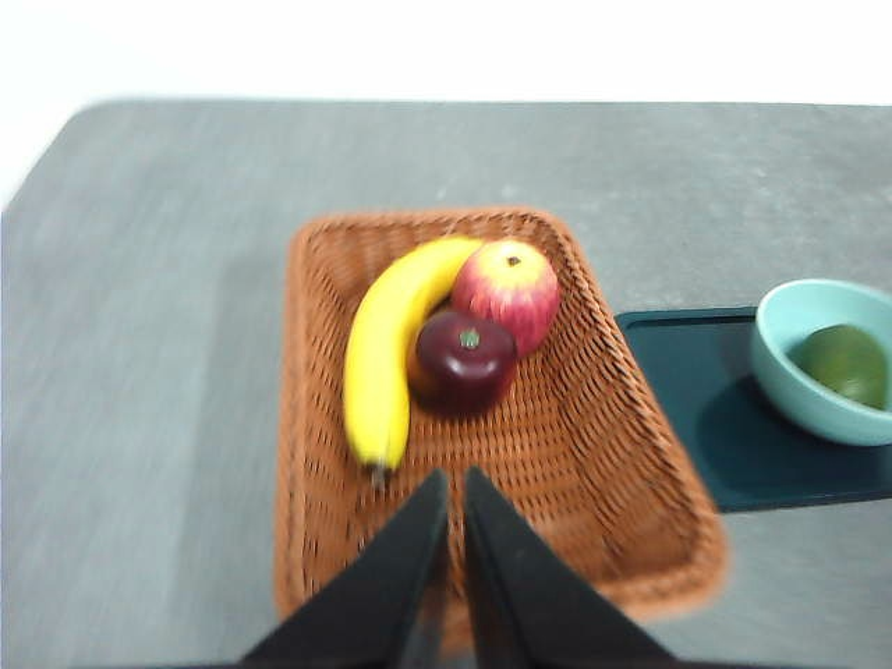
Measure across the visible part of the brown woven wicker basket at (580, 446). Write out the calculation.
Actual size ≈ 19.5 cm
Edges: (280, 428), (669, 428)
Size in the image = 669 − 280 = 389 px
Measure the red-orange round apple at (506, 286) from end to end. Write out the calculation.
Actual size ≈ 6.5 cm
Edges: (468, 258), (552, 320)
Size in the image = √((552 − 468)² + (320 − 258)²) = 104 px
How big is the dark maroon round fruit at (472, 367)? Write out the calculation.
Actual size ≈ 6.0 cm
Edges: (410, 351), (512, 378)
Size in the image = √((512 − 410)² + (378 − 351)²) = 106 px
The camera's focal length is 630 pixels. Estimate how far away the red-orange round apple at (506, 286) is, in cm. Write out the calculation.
Distance = focal length × actual size / size in the image = 630 × 6.5 / 104 = 39.4 cm
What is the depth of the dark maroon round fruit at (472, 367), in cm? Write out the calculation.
Distance = focal length × actual size / size in the image = 630 × 6.0 / 106 = 35.7 cm
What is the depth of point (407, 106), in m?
0.708
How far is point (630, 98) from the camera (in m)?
0.756
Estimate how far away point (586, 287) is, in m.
0.401
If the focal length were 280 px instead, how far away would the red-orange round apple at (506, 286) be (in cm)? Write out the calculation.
Distance = focal length × actual size / size in the image = 280 × 6.5 / 104 = 17.5 cm
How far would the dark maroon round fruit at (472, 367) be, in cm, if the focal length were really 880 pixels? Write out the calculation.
Distance = focal length × actual size / size in the image = 880 × 6.0 / 106 = 49.8 cm
